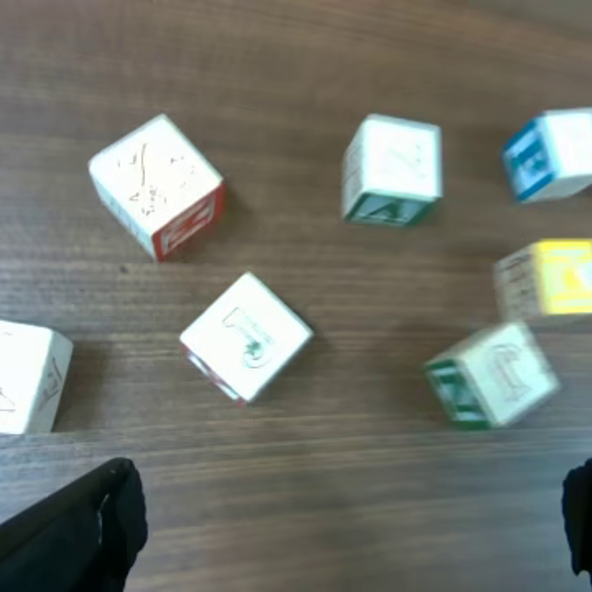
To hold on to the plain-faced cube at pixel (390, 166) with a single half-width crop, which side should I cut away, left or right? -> Left.
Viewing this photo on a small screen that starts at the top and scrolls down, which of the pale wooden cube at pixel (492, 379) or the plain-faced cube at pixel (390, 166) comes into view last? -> The pale wooden cube.
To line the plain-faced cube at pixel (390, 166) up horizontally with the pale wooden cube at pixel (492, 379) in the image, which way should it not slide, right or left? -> Left.
